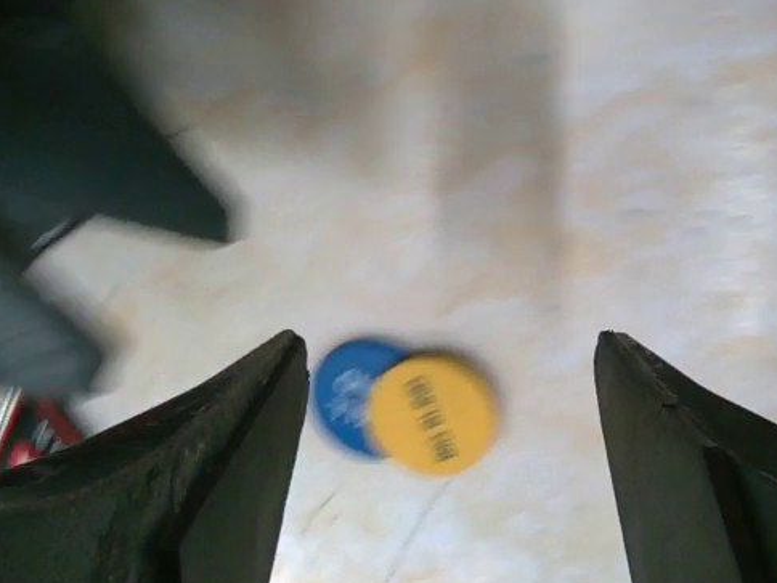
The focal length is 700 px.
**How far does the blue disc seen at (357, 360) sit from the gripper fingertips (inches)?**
4.6in

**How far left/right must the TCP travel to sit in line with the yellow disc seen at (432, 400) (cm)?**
1.1cm to the left

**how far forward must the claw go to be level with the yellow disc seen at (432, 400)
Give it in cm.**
4.0cm

